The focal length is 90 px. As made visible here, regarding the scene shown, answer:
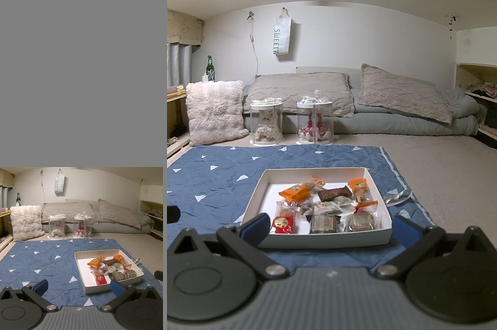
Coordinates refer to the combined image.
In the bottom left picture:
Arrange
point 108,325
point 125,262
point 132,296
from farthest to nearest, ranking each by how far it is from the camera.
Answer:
1. point 125,262
2. point 132,296
3. point 108,325

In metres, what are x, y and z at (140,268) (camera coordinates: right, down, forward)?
(0.381, 0.116, 0.505)

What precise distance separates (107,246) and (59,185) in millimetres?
1058

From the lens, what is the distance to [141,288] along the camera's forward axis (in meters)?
0.364

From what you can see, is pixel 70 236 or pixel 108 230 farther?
pixel 108 230

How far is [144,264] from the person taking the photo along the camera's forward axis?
0.582m

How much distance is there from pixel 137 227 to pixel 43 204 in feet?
4.939

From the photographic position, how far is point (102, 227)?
1196 millimetres

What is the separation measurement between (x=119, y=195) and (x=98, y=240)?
3.823ft

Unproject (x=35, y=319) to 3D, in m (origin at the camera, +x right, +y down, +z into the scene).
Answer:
(-0.029, 0.043, 0.040)

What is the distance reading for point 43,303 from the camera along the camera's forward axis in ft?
0.195

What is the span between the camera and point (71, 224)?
1.115 m

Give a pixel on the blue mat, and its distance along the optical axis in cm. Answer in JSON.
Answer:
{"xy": [35, 262], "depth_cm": 51.3}

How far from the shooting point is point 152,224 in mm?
1368

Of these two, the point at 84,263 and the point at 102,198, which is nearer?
the point at 84,263

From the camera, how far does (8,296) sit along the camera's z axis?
0.065m

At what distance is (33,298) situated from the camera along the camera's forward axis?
0.209ft

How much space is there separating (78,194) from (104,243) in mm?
952
